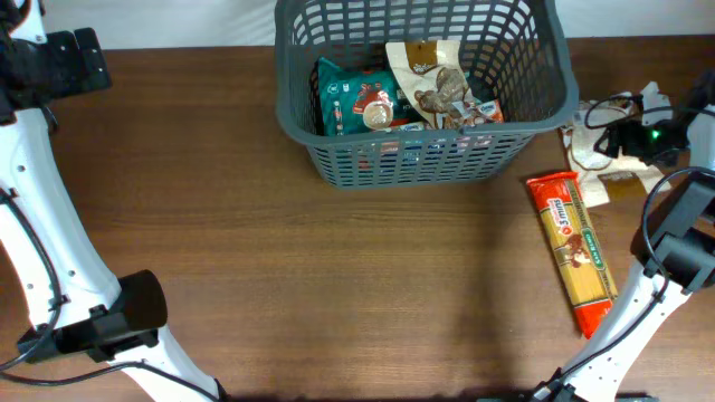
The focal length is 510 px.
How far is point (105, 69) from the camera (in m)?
0.588
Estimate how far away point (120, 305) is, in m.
0.443
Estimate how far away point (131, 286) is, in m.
0.486
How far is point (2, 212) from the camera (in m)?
0.407
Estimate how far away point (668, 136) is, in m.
0.826
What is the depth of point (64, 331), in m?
0.489
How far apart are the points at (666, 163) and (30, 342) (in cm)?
97.0
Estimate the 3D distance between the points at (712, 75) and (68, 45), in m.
0.909
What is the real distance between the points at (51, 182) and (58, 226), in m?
0.038
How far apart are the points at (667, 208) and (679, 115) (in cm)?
24.3
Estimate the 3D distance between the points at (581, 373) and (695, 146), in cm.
34.6
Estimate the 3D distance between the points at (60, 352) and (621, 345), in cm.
63.0
